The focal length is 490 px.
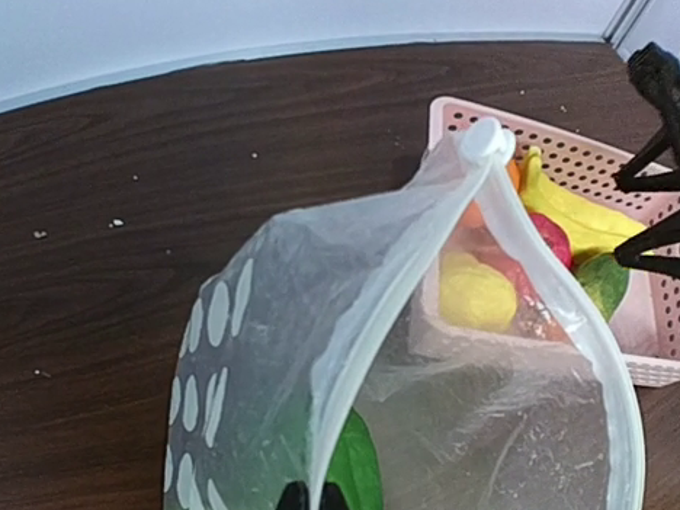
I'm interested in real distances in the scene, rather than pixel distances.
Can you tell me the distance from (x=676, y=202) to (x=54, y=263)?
23.33 inches

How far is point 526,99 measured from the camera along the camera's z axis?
547mm

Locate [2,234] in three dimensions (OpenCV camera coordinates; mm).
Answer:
(-297, -17, 359)

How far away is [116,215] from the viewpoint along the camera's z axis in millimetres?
387

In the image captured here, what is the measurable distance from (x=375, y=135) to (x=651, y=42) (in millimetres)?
292

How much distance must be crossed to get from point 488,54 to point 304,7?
0.806ft

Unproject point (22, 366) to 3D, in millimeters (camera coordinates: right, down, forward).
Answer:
(-243, 88, 315)

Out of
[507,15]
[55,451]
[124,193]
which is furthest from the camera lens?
[507,15]

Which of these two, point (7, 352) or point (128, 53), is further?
point (128, 53)

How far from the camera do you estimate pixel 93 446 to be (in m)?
0.30

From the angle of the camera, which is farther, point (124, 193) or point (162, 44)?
point (162, 44)

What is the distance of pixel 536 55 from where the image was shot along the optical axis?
1.967 ft

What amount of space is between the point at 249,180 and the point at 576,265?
30.5 centimetres

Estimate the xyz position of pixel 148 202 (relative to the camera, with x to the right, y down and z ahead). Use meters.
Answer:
(-0.164, -0.045, 0.397)

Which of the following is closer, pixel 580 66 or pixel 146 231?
pixel 146 231

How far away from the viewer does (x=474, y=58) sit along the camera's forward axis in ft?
1.86

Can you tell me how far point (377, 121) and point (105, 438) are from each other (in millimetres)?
381

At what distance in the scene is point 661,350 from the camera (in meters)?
0.41

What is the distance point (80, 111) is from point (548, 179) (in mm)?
469

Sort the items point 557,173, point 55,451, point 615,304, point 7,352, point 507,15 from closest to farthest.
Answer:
1. point 55,451
2. point 7,352
3. point 615,304
4. point 557,173
5. point 507,15

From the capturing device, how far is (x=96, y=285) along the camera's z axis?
356 mm

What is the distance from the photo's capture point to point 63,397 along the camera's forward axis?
1.025 feet

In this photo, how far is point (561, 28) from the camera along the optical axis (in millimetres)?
648
